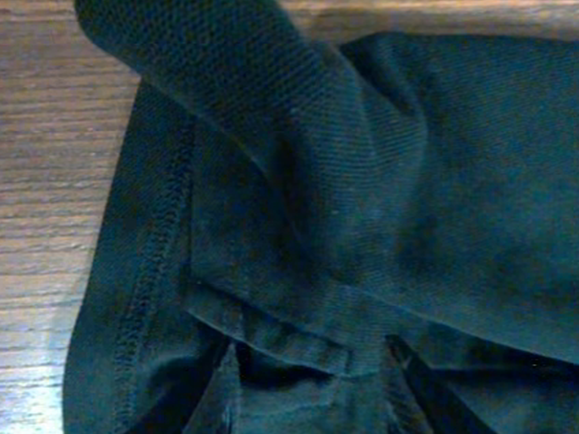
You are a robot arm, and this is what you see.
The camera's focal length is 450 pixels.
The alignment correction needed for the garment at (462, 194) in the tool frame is 43 millimetres to the right and 20 millimetres up.
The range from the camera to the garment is 124 millimetres.
